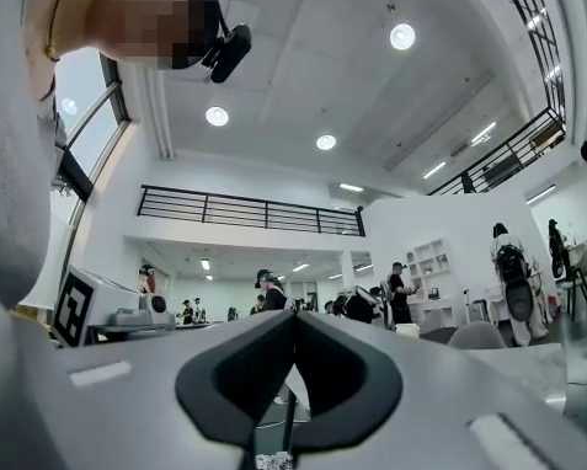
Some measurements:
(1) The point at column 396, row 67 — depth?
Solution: 10.8 feet
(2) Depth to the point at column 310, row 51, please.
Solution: 10.1 feet
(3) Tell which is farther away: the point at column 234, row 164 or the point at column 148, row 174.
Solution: the point at column 234, row 164
